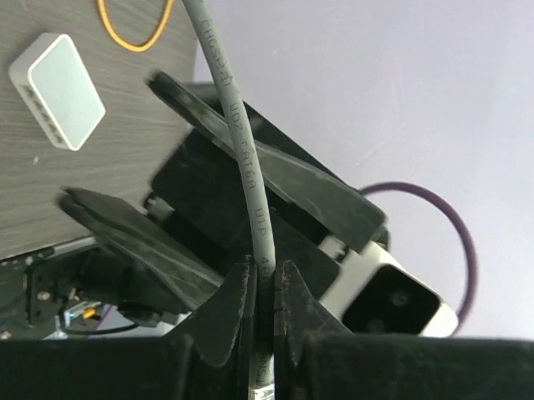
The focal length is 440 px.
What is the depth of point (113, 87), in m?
0.54
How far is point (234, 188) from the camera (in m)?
0.21
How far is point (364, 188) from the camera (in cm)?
75.5
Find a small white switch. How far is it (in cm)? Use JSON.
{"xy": [56, 89], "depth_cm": 42.2}
